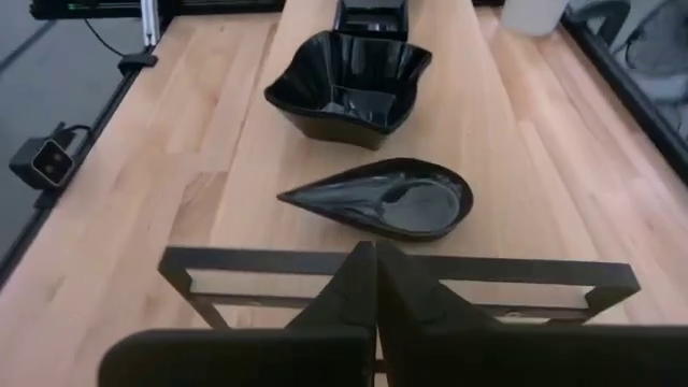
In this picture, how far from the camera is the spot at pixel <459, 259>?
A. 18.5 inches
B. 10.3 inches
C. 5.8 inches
C
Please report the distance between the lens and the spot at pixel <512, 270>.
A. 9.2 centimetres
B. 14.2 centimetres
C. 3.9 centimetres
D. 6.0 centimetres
B
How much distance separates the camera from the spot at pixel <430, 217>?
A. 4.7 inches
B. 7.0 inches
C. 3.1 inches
B
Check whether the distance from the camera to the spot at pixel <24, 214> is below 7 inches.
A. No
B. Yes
A
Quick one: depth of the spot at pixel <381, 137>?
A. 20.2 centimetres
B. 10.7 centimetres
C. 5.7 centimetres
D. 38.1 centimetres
A
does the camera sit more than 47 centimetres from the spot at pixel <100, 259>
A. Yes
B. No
B
